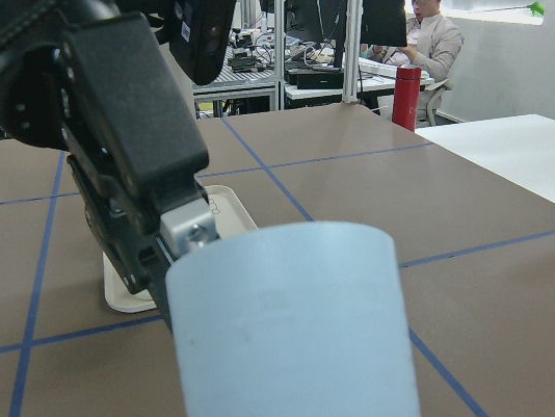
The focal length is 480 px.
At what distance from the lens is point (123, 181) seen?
18.8 centimetres

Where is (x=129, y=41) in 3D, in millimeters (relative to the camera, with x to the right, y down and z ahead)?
(-59, -66, 187)

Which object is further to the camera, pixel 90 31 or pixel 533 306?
pixel 533 306

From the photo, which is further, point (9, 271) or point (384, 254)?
point (9, 271)

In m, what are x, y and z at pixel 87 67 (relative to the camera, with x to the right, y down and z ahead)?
(-0.072, -0.053, 0.179)

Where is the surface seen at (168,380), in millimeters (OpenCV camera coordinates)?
(-105, 167, 468)

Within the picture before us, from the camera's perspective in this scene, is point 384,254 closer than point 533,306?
Yes

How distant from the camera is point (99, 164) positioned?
8.25 inches

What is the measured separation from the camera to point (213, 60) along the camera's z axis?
0.294m

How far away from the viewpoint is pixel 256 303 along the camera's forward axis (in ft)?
0.406

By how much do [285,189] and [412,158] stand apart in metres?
0.303

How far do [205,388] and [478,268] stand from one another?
57.8cm

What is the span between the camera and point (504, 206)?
797 mm

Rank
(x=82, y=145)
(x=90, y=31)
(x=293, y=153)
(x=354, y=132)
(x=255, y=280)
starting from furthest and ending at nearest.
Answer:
(x=354, y=132) → (x=293, y=153) → (x=82, y=145) → (x=90, y=31) → (x=255, y=280)

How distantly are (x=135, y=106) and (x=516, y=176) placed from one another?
1.169 meters

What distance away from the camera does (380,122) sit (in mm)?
1235

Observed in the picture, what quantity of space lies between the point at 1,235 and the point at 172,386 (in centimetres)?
43.7

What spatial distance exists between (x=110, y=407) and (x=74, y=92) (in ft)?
1.126

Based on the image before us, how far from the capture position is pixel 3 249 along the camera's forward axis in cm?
69.3

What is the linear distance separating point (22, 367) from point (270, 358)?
461mm

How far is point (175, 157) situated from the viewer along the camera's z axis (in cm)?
18.5

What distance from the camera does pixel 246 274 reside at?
0.414 feet

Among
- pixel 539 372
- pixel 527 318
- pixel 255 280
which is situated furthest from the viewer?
pixel 527 318
